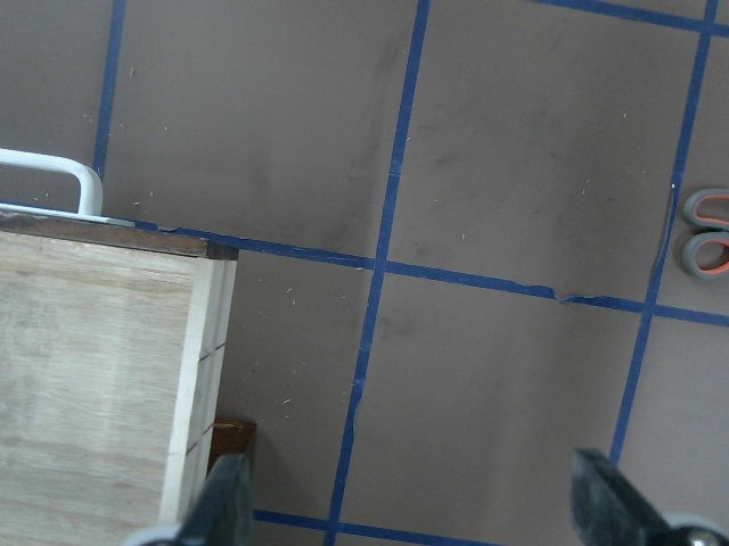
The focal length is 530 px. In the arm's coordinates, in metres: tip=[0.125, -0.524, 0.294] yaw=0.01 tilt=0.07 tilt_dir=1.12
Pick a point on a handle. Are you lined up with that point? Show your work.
Handle: at (92, 192)
Where the gripper would land: (372, 329)
Error right in the picture ≈ -0.159 m
Error up in the picture ≈ 0.103 m
Picture right, in the arm's axes = (cos(yaw), sin(yaw)) = (cos(0.01), sin(0.01)) = (1.000, 0.010)
Picture up, in the arm's axes = (-sin(yaw), cos(yaw)) = (-0.010, 1.000)
Move = error right × picture right + error up × picture up = -0.159 × (1.000, 0.010) + 0.103 × (-0.010, 1.000) = (-0.160, 0.101) m
Goal = tip + move = (0.125, -0.524) + (-0.160, 0.101) = (-0.035, -0.423) m
Length of the move = √((-0.160)² + 0.101²) = 0.189 m
Lined up (within 0.02 m)? 0.189 ≥ 0.02, so no
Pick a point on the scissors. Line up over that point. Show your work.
Scissors: at (702, 270)
Where the gripper would land: (372, 329)
Error right in the picture ≈ 0.285 m
Error up in the picture ≈ 0.044 m
Picture right, in the arm's axes = (cos(yaw), sin(yaw)) = (cos(0.01), sin(0.01)) = (1.000, 0.010)
Picture up, in the arm's axes = (-sin(yaw), cos(yaw)) = (-0.010, 1.000)
Move = error right × picture right + error up × picture up = 0.285 × (1.000, 0.010) + 0.044 × (-0.010, 1.000) = (0.285, 0.047) m
Goal = tip + move = (0.125, -0.524) + (0.285, 0.047) = (0.410, -0.477) m
Length of the move = √(0.285² + 0.047²) = 0.289 m
Lined up to begin with (within 0.02 m)? 0.289 ≥ 0.02, so no
